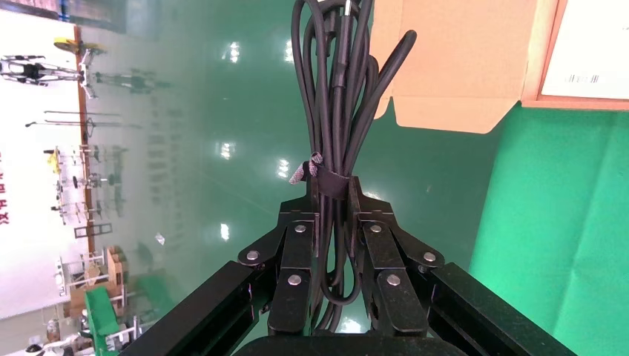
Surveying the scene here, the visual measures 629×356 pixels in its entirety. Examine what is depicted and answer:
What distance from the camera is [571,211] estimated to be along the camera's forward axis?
0.390 metres

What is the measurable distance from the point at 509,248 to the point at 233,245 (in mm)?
804

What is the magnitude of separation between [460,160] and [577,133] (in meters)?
0.140

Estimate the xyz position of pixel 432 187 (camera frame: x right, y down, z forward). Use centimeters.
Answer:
(18.7, 0.9, 51.4)

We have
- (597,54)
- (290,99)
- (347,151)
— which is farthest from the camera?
(290,99)

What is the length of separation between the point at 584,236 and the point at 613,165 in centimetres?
8.9

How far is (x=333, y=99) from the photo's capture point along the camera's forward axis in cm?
14.8

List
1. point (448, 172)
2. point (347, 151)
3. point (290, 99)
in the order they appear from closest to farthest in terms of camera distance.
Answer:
point (347, 151) → point (448, 172) → point (290, 99)

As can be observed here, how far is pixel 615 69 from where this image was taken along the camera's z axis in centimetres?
35.0

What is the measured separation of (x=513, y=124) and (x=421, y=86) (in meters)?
0.141

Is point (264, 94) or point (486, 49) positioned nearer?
point (486, 49)

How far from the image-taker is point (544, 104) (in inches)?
15.24

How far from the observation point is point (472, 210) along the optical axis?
473 millimetres

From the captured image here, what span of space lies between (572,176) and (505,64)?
16.2 cm

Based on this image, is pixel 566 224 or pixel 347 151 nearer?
pixel 347 151

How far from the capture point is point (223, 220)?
106.4 cm

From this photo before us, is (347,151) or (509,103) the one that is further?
(509,103)

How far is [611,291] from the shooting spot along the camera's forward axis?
0.371m

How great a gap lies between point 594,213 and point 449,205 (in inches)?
6.77

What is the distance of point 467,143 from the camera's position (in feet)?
1.542

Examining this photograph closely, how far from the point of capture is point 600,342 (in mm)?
382

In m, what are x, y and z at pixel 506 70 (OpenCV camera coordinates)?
(0.248, -0.145, 0.416)

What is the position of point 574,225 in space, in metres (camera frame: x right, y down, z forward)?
(0.316, 0.053, 0.389)
